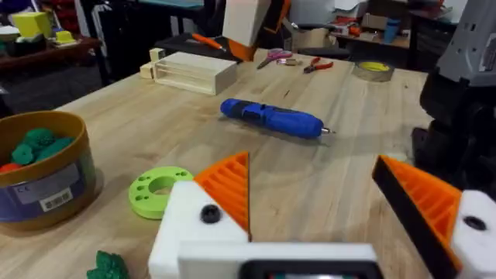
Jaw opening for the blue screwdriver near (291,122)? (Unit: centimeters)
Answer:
4.2 cm.
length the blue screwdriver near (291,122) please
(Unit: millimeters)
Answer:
230 mm.
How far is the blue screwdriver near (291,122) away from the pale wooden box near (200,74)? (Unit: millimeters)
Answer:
293 mm.
